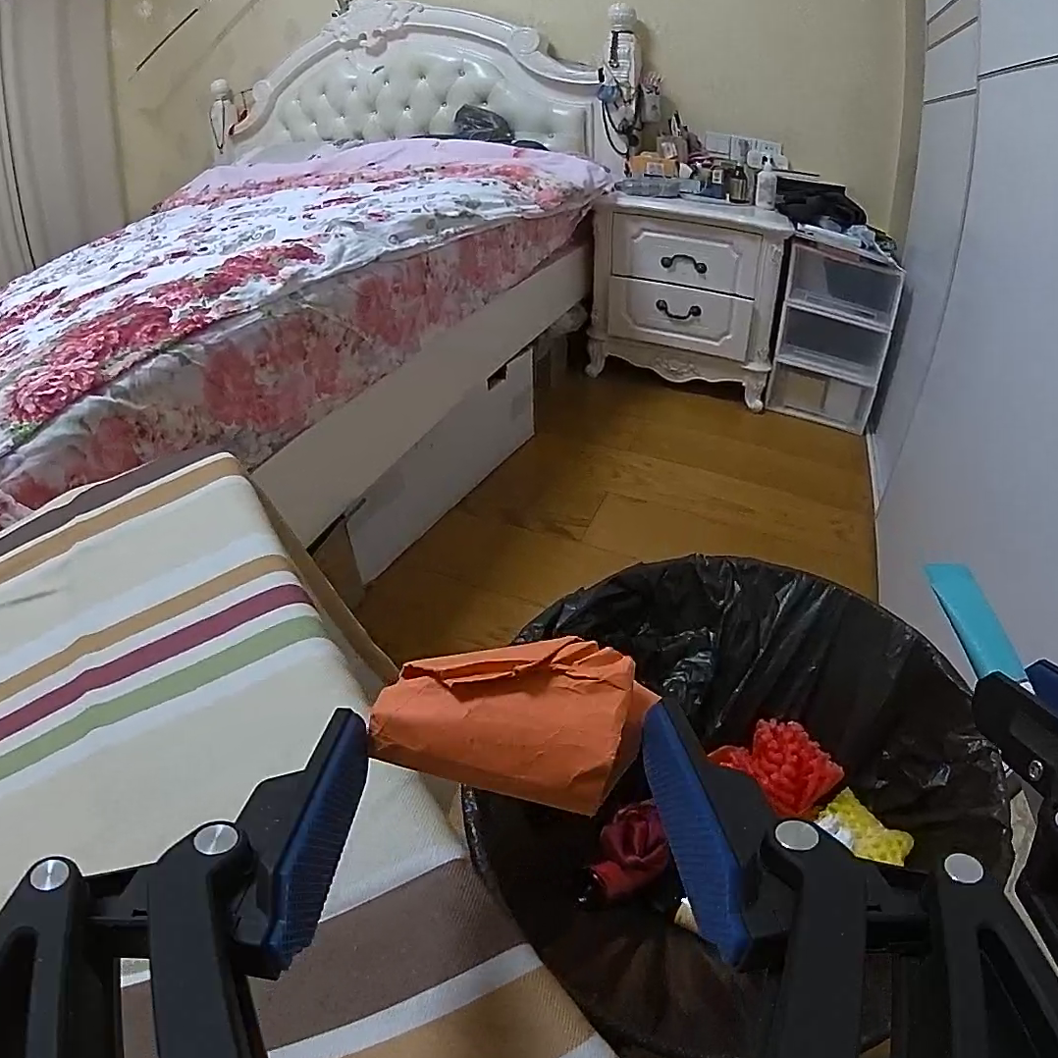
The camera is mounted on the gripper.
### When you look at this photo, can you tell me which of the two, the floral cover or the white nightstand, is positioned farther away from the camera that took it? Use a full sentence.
Of the two, the floral cover and the white nightstand, the farther is the white nightstand.

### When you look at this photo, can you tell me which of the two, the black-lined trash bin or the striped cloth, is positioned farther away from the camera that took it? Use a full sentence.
Of the two, the black-lined trash bin and the striped cloth, the farther is the black-lined trash bin.

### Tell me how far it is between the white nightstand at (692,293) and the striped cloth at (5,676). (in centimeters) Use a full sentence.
Between the white nightstand and the striped cloth, the distance is 164.9 centimetres.

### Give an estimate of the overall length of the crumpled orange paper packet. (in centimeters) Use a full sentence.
The estimate for the length of the crumpled orange paper packet is 5.0 centimetres.

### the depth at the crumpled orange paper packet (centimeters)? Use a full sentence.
In camera coordinates, the crumpled orange paper packet has a depth of 11.2 centimetres.

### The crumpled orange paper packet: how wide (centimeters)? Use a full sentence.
The span of the crumpled orange paper packet from edge to edge is 3.0 centimetres.

